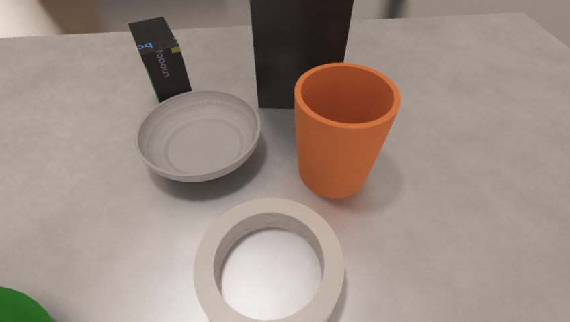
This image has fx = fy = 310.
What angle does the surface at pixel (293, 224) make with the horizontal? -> 90°
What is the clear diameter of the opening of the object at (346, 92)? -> 6.7 centimetres
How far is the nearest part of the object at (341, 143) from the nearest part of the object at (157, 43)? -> 12.5 centimetres
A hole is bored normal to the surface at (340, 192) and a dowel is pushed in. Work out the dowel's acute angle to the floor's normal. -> 84°
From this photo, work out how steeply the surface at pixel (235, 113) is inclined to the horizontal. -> 46°
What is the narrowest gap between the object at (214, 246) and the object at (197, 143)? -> 3.3 centimetres
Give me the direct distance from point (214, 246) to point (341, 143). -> 11.5 centimetres
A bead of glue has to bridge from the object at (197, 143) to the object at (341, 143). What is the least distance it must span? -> 3.5 centimetres
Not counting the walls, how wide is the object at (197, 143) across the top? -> 10.8 centimetres
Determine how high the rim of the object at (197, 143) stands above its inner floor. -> 2.6 centimetres
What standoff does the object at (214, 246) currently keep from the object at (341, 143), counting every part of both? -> 2.8 centimetres
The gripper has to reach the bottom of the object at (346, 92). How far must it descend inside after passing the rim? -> 8.4 centimetres
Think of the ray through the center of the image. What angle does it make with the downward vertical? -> 40°
